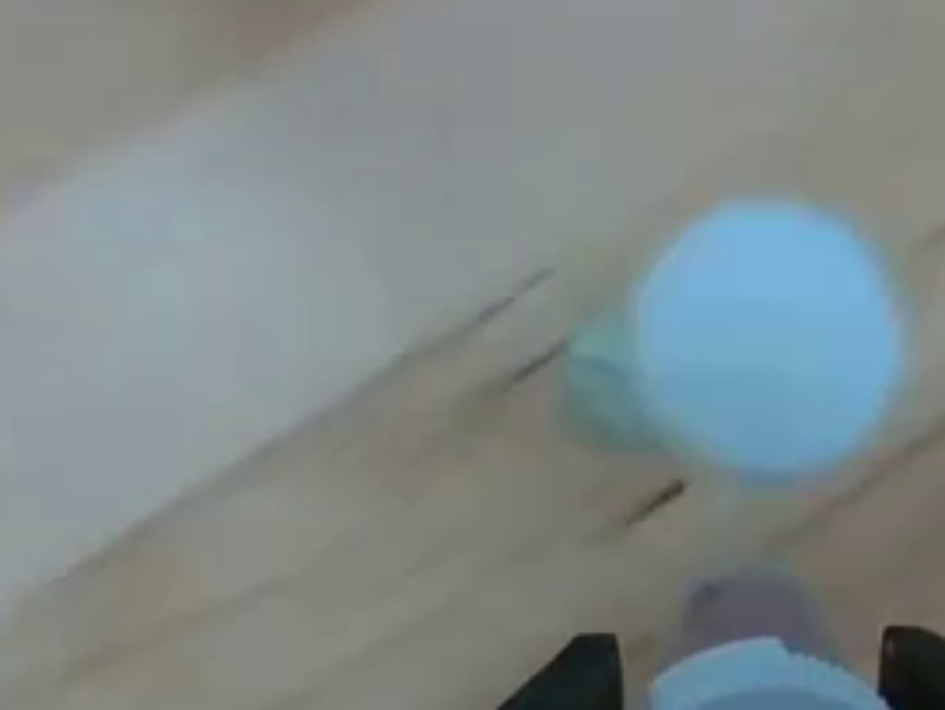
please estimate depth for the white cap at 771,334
Roughly 4.2 inches from the viewpoint.
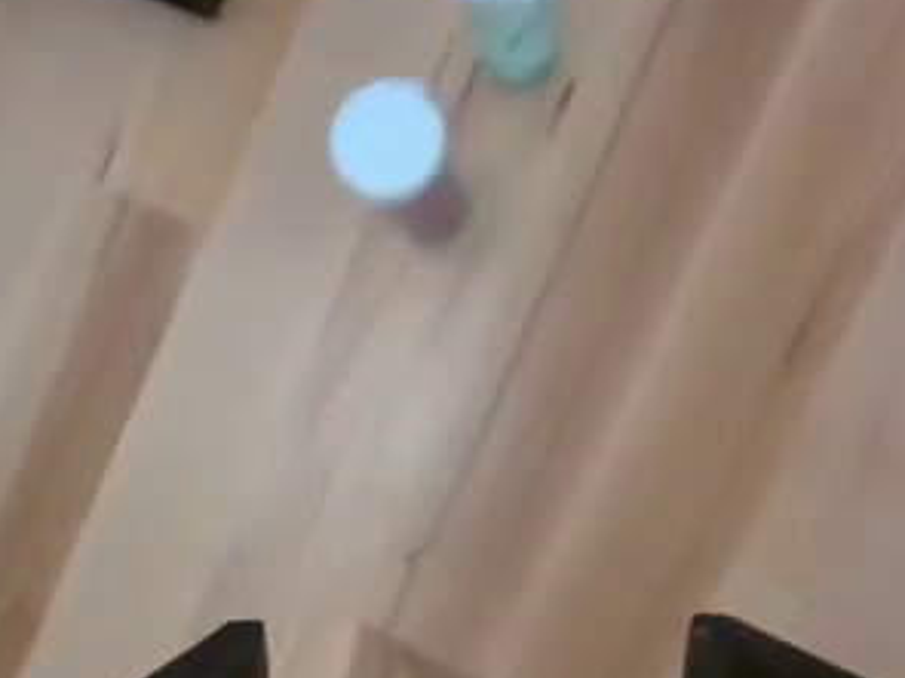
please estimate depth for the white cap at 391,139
Roughly 8.7 inches from the viewpoint.
